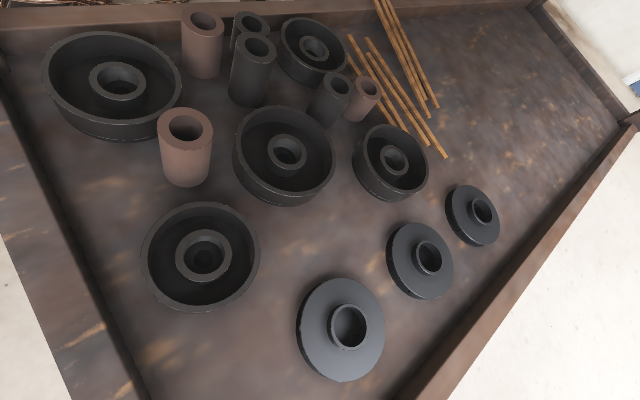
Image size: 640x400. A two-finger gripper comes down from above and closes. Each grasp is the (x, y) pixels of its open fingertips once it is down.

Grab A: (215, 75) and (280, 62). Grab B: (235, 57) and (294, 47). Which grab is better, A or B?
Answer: A

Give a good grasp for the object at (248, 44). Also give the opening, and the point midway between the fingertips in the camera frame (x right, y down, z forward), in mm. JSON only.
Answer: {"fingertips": [[222, 59], [278, 80]], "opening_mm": 61, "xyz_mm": [-74, -139, 307]}

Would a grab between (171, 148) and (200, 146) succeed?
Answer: No

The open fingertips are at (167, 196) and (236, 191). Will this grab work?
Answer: No

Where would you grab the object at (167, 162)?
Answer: [[145, 146], [224, 151]]

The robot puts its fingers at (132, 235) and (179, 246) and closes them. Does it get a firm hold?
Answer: Yes

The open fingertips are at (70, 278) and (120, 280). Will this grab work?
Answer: No

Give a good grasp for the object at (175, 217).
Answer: [[215, 246], [257, 317]]

